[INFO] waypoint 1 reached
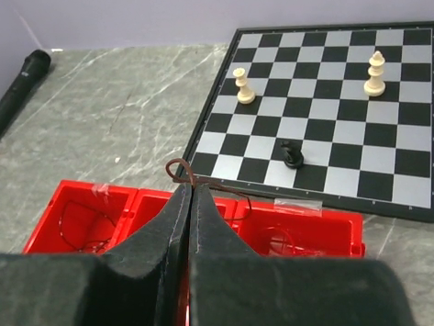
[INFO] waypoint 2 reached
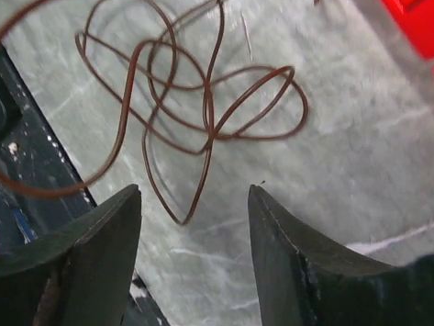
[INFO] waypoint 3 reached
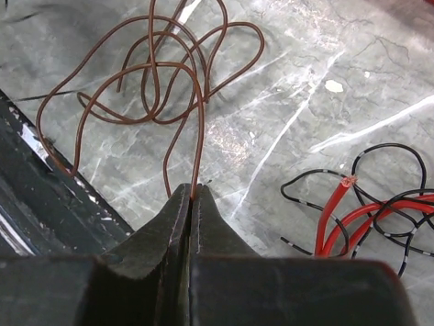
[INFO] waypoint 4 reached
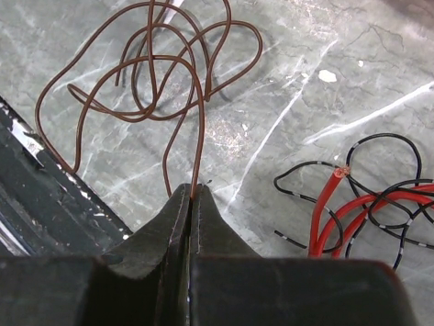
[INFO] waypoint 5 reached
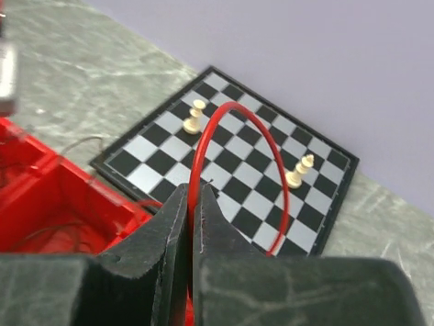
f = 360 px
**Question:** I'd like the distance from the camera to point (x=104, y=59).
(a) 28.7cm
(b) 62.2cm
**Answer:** (b)

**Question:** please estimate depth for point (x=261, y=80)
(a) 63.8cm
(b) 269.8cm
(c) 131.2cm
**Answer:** (a)

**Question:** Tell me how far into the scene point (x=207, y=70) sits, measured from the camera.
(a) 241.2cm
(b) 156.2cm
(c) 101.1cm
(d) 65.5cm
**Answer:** (d)

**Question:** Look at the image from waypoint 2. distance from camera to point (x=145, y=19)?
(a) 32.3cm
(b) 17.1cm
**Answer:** (b)

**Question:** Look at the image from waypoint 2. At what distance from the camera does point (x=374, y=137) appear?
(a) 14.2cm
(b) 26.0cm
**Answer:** (a)

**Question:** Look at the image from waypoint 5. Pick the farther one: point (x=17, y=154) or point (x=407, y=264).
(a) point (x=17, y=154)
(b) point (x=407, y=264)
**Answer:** (b)

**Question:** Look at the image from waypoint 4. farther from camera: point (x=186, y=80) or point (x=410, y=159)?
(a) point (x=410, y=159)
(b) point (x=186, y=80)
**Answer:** (b)

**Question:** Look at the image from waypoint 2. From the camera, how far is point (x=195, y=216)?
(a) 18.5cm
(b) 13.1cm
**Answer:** (a)

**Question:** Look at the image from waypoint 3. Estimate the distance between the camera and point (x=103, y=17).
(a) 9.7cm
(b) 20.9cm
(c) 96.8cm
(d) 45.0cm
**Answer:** (b)

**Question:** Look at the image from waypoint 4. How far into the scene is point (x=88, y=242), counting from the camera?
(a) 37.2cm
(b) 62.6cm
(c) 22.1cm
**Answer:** (c)

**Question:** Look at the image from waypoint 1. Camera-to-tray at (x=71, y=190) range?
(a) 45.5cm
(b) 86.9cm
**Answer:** (a)

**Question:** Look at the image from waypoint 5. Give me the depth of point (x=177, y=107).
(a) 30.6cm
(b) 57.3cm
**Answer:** (b)

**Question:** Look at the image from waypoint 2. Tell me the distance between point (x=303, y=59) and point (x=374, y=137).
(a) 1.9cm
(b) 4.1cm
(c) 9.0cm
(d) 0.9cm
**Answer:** (b)

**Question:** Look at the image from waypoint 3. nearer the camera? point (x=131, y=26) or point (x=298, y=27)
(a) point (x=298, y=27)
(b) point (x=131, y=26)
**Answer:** (a)

